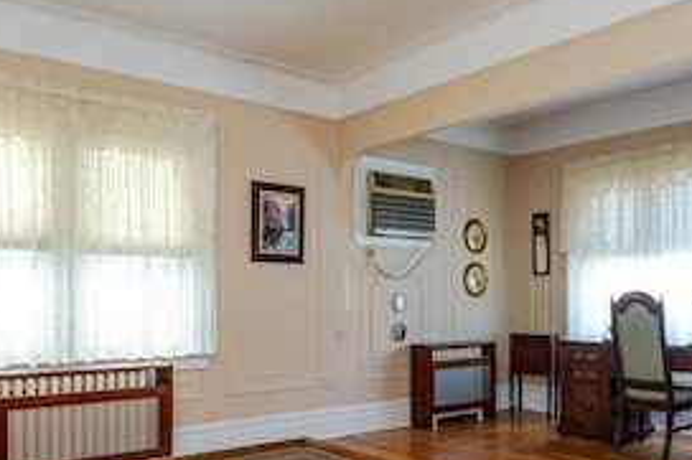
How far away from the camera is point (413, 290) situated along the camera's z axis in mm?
6166

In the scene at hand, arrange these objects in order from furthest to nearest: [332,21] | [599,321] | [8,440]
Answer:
[599,321] → [332,21] → [8,440]

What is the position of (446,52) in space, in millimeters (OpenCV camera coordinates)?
(632, -1144, 4665)

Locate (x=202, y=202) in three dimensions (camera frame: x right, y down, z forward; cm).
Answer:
(-103, -18, 465)

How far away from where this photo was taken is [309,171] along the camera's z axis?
541cm

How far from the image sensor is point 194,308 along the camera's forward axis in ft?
15.0

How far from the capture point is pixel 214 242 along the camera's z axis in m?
4.73

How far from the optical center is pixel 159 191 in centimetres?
445

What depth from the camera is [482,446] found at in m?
5.07

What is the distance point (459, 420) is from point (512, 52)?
3.34m

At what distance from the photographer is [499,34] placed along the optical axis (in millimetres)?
4325

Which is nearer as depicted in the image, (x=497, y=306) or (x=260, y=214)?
(x=260, y=214)

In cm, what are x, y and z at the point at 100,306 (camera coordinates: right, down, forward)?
(-157, 50, 410)

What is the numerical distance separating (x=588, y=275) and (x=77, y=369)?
4606mm

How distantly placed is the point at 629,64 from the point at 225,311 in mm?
2930

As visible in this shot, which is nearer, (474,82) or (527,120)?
(474,82)

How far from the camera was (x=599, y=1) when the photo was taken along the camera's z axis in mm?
3872

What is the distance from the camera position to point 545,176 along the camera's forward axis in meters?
6.88

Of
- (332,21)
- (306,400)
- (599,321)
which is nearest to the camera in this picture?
(332,21)

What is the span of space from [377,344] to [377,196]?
1.27 m

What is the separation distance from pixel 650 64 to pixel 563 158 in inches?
124

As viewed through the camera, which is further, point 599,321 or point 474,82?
point 599,321

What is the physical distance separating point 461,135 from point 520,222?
1.11m
